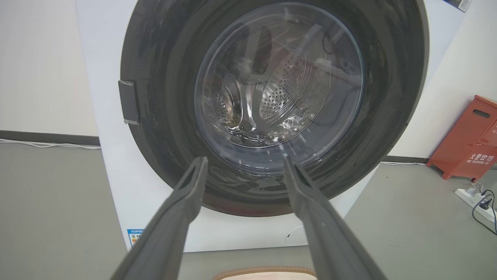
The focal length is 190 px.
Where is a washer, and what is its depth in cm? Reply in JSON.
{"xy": [258, 80], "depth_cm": 33.2}
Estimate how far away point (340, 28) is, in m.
0.275
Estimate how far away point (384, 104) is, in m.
0.321
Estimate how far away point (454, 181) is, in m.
1.024
